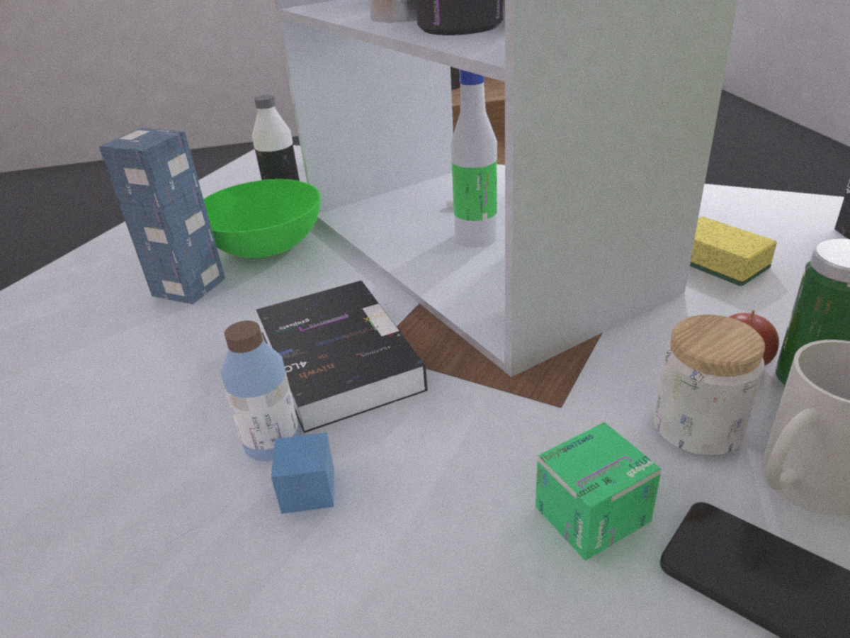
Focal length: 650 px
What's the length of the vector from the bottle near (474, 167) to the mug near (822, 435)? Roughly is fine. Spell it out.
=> Fifty-one centimetres
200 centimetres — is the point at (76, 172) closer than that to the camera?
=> No
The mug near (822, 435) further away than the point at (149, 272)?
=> No
